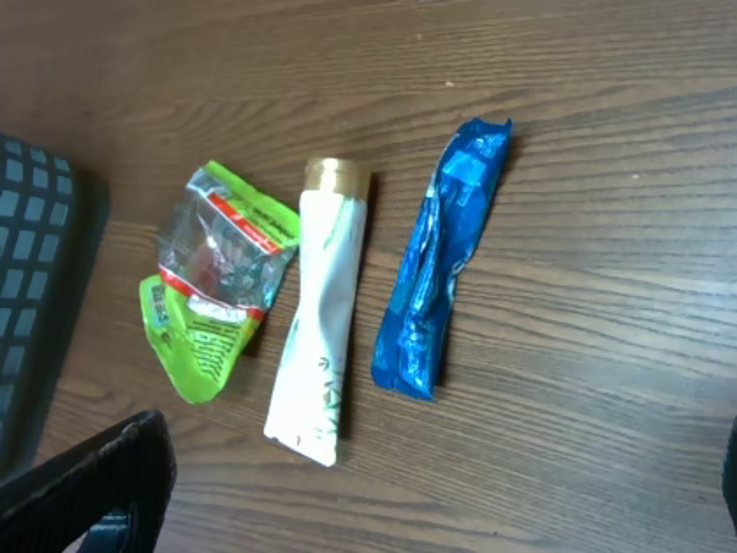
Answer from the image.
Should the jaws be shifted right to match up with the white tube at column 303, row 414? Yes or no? no
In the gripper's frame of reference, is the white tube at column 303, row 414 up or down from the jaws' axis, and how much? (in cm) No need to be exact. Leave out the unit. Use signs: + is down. 21
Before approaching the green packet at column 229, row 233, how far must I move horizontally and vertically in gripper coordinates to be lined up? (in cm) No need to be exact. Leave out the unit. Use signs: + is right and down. (-18, 12)
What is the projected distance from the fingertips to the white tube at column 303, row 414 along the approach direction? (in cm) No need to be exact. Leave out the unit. 24
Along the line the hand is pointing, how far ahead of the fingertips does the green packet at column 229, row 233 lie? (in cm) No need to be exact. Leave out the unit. 34
